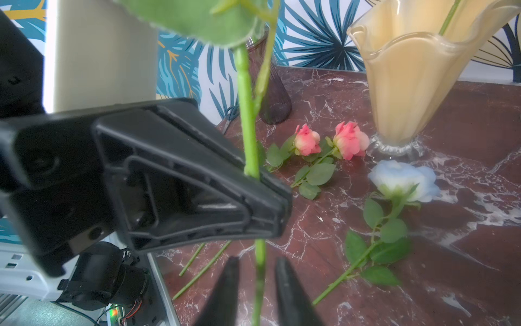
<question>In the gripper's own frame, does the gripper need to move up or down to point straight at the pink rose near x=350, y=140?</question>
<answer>down</answer>
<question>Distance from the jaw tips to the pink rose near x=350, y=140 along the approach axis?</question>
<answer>27.9 cm</answer>
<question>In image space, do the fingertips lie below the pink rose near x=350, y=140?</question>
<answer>yes</answer>
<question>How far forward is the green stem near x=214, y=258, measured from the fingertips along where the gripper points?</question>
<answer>19.0 cm</answer>
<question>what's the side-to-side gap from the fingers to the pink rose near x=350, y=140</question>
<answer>right by 18.4 cm</answer>
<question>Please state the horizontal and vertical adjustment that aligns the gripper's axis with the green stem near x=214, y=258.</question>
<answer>left by 8.7 cm, down by 24.9 cm</answer>
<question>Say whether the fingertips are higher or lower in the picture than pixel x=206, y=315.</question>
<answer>higher</answer>
